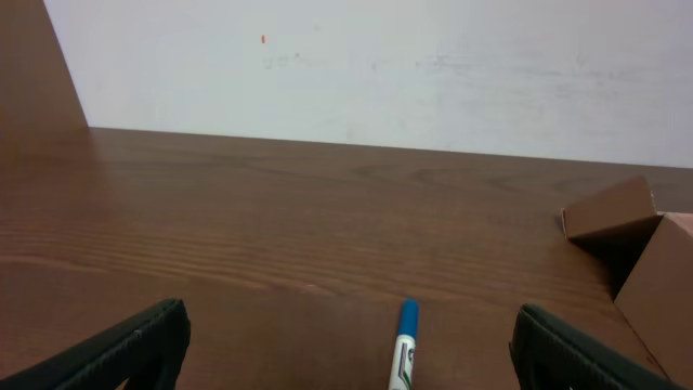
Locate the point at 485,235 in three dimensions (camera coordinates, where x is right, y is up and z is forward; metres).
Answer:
(0.160, -0.047, 0.412)

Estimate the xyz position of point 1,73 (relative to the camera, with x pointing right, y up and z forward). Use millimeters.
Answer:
(-527, 186, 529)

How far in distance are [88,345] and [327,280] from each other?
0.933 feet

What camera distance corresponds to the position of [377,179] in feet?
1.715

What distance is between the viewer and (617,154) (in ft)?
1.897

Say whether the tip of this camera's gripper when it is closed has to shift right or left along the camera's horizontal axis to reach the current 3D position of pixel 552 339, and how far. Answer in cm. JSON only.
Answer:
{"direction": "right", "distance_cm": 4.6}

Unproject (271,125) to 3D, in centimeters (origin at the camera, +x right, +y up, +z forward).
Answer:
(-14.0, 12.7, 63.1)

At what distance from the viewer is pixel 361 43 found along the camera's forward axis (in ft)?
1.785

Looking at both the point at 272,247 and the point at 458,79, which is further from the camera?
the point at 458,79

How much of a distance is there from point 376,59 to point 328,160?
0.579ft

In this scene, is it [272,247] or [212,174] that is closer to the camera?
[272,247]

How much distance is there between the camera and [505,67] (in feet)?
1.749

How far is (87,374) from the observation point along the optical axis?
0.061 meters

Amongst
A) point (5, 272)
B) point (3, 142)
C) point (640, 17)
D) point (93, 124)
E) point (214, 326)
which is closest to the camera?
point (214, 326)

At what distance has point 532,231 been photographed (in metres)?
0.421

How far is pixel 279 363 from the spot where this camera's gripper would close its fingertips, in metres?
0.202

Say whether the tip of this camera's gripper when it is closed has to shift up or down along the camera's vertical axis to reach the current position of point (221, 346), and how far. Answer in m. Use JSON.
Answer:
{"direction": "down", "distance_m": 0.086}

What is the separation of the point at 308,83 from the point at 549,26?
370mm

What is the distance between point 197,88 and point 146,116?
0.417 feet

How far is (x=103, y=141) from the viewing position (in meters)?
0.613

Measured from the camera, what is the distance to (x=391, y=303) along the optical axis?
0.320 m

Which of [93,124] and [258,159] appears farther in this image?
[93,124]

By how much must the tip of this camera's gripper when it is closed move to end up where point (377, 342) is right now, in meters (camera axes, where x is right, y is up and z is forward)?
(0.024, -0.085, 0.189)

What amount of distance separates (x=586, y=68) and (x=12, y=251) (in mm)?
764

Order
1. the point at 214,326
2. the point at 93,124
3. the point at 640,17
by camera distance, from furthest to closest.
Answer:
1. the point at 93,124
2. the point at 640,17
3. the point at 214,326

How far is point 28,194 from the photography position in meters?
0.461
